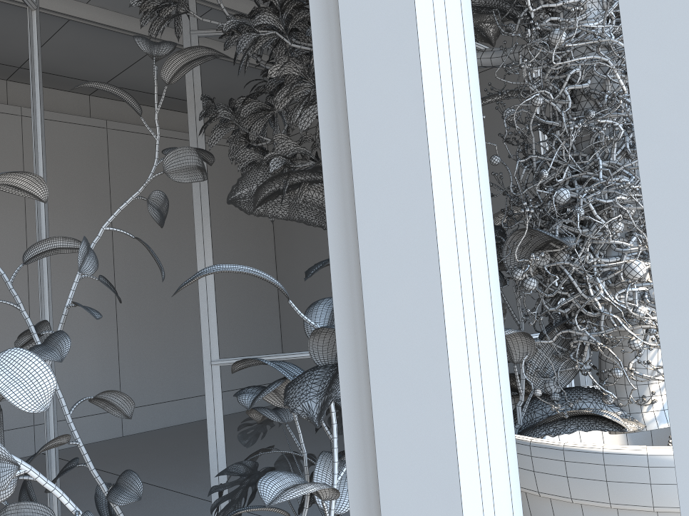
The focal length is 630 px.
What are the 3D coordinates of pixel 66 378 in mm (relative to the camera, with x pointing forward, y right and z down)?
(7148, -3148, 1370)

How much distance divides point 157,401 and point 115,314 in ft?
4.00

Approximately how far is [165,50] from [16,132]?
6.67 m

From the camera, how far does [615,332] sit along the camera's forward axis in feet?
3.33

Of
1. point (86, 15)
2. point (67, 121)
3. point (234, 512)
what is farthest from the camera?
point (67, 121)

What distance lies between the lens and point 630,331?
2.94ft

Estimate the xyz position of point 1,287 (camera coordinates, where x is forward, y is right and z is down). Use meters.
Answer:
(6.78, -3.69, 0.32)

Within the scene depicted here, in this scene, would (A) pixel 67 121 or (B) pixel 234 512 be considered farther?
(A) pixel 67 121

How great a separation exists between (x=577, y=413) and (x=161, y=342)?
24.9 ft

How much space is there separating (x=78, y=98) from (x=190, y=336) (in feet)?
11.1

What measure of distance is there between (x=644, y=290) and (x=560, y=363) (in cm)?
20

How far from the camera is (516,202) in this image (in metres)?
1.14

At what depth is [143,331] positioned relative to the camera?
25.8ft

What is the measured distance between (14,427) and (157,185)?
3.31m

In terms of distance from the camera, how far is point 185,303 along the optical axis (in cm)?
832

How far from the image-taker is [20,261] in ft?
22.8

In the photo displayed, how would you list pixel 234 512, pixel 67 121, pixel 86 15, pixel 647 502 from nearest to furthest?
1. pixel 647 502
2. pixel 234 512
3. pixel 86 15
4. pixel 67 121

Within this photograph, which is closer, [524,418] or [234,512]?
[234,512]

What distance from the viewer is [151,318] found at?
796cm

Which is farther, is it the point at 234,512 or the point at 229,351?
the point at 229,351

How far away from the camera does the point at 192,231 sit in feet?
28.0

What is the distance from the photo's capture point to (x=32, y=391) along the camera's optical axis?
75cm

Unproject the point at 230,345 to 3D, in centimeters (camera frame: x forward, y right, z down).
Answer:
(875, -158, 121)
